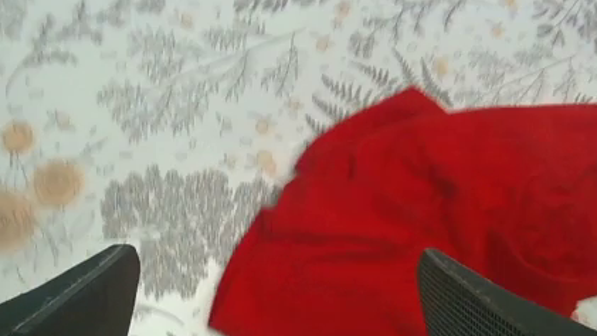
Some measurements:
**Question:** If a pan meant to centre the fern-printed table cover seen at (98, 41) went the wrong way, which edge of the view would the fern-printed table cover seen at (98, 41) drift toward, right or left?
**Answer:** left

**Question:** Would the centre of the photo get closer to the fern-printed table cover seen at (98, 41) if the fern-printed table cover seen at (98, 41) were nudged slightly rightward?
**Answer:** yes

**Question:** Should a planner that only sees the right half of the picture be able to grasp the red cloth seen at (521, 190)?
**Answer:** yes

